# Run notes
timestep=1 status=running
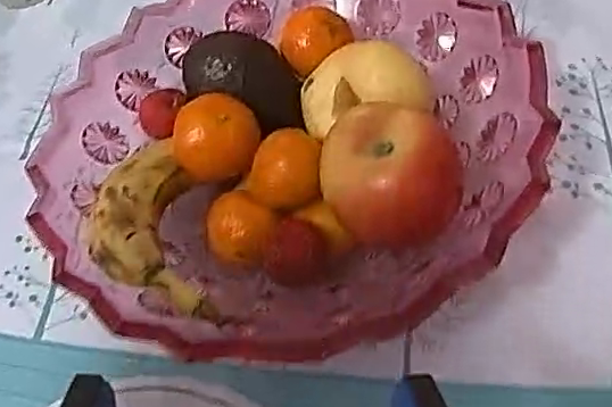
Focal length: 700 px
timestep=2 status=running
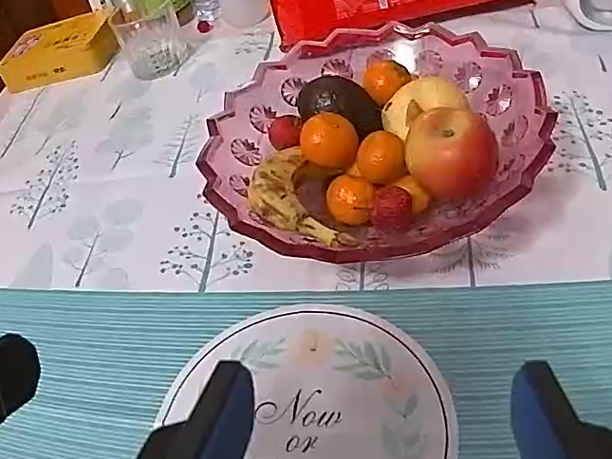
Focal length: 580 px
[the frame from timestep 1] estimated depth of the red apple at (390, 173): 0.301 meters
